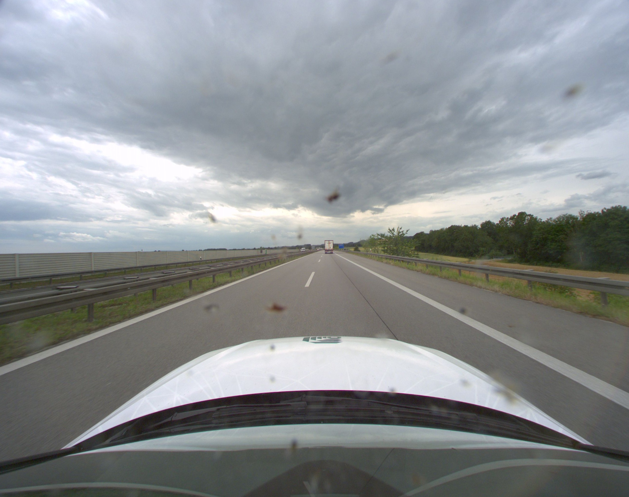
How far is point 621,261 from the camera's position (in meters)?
60.0

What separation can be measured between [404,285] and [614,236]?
85.5 metres

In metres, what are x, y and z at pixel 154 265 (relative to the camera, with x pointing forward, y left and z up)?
(25.88, 18.03, -2.01)

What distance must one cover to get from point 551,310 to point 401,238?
114 feet

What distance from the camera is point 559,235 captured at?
2944 inches

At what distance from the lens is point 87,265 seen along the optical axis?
2005 centimetres

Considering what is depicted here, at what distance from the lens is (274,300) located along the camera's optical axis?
7.00 m

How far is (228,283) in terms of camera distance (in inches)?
425

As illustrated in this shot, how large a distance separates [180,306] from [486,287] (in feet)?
32.5

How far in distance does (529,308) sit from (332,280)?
7.18m

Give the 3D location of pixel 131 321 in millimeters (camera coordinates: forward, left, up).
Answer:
(5123, 4075, -1606)

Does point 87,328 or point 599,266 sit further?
point 599,266

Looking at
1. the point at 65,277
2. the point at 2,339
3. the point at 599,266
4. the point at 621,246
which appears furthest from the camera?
the point at 599,266

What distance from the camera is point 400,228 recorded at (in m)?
36.7

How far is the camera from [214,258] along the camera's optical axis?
146 ft

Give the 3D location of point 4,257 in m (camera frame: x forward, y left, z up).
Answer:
(14.84, 19.85, -0.67)

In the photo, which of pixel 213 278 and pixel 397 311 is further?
pixel 213 278

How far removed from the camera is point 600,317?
15.8 ft

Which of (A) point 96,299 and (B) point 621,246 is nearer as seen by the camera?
(A) point 96,299

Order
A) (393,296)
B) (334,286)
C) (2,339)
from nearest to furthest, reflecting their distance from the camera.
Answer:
(2,339) < (393,296) < (334,286)

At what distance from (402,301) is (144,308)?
22.7ft

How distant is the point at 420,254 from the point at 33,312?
125 feet

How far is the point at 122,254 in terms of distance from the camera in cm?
2361
